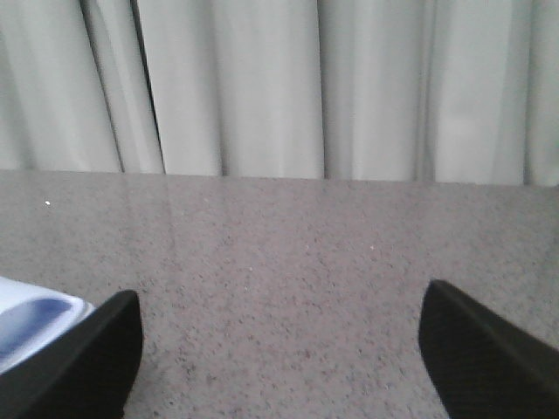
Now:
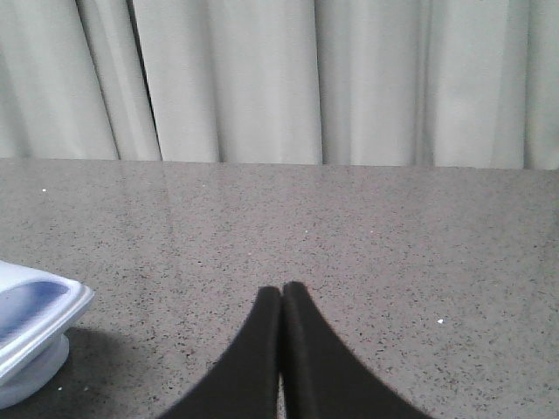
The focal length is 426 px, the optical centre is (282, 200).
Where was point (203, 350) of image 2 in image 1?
[203, 365]
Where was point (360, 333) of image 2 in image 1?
[359, 350]
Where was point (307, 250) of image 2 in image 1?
[308, 265]
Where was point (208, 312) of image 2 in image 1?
[209, 327]
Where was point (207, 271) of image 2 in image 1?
[208, 285]
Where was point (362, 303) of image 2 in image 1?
[361, 319]
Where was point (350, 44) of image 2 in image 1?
[351, 61]
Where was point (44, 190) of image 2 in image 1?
[47, 203]
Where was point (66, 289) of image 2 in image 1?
[70, 306]
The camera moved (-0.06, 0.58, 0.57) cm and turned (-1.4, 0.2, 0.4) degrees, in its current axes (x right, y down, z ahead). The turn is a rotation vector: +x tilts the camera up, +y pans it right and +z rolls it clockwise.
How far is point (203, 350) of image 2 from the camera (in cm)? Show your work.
In image 1: (203, 365)
Lens distortion: small
With the camera's turn undone = (203, 365) rotated by (1.4, -0.2, -0.4) degrees = (203, 354)
Disparity in y = 354 - 350 = 4 px, too small to triangulate
Depth ≈ 33.3 cm
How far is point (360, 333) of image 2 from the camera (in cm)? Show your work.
In image 1: (359, 350)
Lens distortion: small
With the camera's turn undone = (359, 350) rotated by (1.4, -0.2, -0.4) degrees = (358, 338)
Disparity in y = 338 - 333 = 5 px, too small to triangulate
Depth ≈ 34.2 cm
